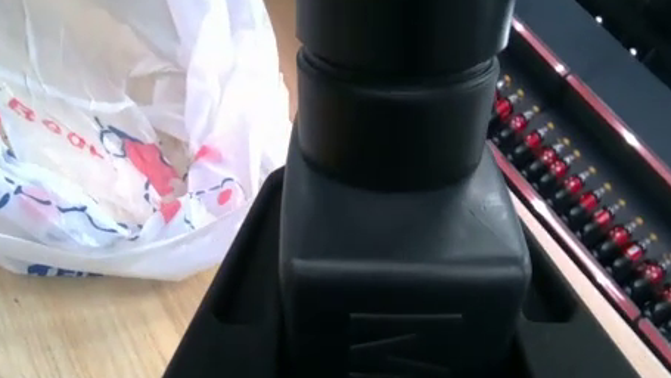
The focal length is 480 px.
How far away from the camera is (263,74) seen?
355 millimetres

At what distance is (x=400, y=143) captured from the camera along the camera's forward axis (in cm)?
7.3

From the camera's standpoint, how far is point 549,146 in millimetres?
1825

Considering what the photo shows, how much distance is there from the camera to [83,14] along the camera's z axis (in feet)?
1.149

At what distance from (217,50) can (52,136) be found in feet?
0.440

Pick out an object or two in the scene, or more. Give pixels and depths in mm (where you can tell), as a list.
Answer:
- bottle [510, 108]
- bag [47, 124]: 264 mm

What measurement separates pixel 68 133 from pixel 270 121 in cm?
12.6

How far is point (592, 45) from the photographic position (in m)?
2.039

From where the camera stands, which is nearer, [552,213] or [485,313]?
[485,313]

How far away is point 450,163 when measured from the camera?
7.7 cm

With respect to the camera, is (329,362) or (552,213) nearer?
(329,362)

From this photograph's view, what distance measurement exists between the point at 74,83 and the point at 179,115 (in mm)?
71

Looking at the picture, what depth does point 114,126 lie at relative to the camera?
12.63 inches

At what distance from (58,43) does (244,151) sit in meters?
0.143

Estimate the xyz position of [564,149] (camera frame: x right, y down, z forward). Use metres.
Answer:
(0.871, -0.148, 1.819)

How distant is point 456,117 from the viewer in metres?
0.072

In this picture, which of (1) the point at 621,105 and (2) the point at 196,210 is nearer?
(2) the point at 196,210

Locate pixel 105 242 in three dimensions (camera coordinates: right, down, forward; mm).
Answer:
(-85, 20, 178)
